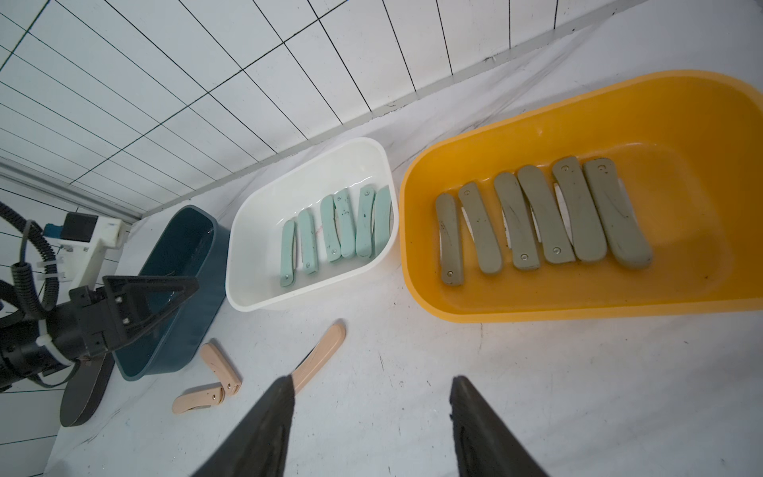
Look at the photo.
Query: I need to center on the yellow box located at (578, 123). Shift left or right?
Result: Right
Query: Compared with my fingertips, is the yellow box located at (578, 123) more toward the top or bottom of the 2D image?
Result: Top
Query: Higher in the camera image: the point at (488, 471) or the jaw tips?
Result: The jaw tips
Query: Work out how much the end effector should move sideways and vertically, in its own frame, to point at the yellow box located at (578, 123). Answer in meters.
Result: 0.182 m right; 0.067 m up
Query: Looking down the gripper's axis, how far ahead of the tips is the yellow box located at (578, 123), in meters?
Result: About 0.195 m
